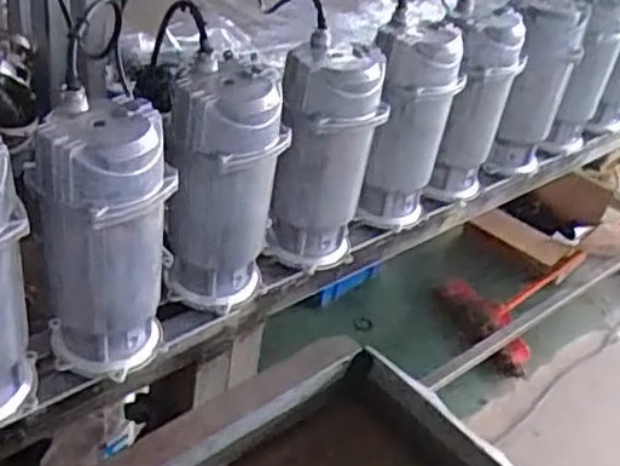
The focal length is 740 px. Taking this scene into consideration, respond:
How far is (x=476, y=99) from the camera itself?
3.732ft

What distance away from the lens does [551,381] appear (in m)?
2.12

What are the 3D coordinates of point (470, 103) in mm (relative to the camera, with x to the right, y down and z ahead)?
(242, -196, 1139)

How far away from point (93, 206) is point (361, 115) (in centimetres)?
37.8

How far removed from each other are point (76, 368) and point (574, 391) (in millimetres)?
1621

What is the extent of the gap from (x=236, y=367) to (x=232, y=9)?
3.651 feet

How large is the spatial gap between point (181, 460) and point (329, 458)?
21.7cm

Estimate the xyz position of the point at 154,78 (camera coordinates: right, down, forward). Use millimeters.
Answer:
(-278, -275, 1300)

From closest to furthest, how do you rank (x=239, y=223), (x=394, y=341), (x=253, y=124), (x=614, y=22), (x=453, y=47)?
(x=253, y=124) → (x=239, y=223) → (x=453, y=47) → (x=614, y=22) → (x=394, y=341)

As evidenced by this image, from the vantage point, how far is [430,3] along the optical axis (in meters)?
2.02

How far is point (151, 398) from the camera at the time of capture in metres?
1.10

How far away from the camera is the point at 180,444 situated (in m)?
0.79

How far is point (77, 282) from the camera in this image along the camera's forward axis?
2.497 ft

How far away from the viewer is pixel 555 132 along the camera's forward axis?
1.40 m

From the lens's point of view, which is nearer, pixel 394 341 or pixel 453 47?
pixel 453 47

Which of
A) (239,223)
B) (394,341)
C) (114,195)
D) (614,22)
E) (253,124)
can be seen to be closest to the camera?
(114,195)

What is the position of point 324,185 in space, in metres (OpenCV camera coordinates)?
(0.018, -0.062, 0.985)

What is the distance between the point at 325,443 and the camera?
937 mm

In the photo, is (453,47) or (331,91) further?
(453,47)

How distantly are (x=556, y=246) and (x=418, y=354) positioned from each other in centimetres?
62.9

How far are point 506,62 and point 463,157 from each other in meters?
0.17

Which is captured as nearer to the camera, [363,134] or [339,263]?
[363,134]

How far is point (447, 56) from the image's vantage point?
3.369 ft
